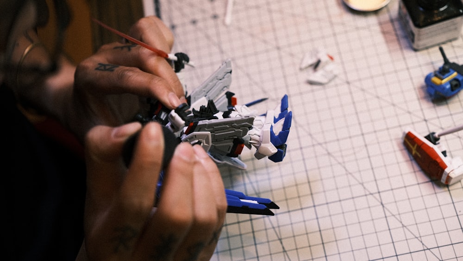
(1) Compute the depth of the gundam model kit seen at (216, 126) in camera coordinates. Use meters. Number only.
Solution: 0.329
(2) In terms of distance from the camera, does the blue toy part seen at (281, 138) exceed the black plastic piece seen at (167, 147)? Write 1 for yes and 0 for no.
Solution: 1
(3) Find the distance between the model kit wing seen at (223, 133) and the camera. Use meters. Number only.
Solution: 0.336
